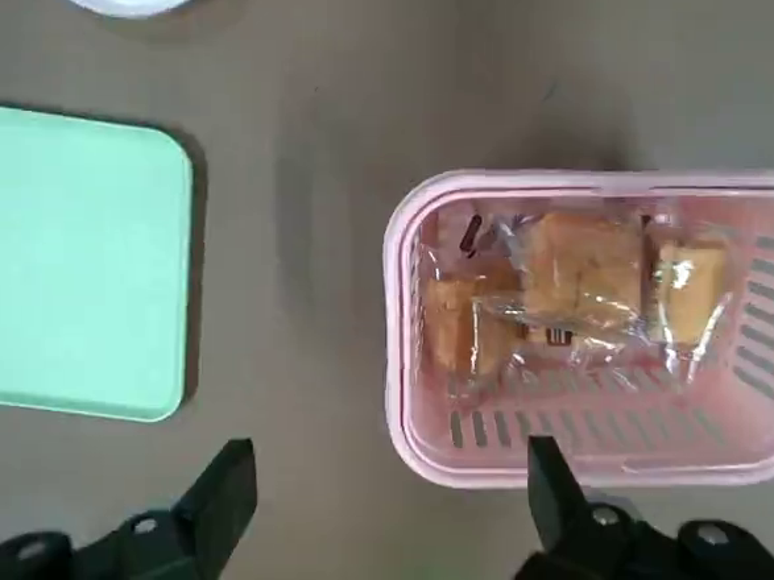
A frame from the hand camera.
> How far must the jaws travel forward to reach the level of the emptied small pink basket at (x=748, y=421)?
Options: 21.2 centimeters | 62.4 centimeters | 43.6 centimeters | 30.4 centimeters
21.2 centimeters
> how much left or right till im lined up with the emptied small pink basket
Options: left by 24.8 centimeters | right by 24.8 centimeters
right by 24.8 centimeters
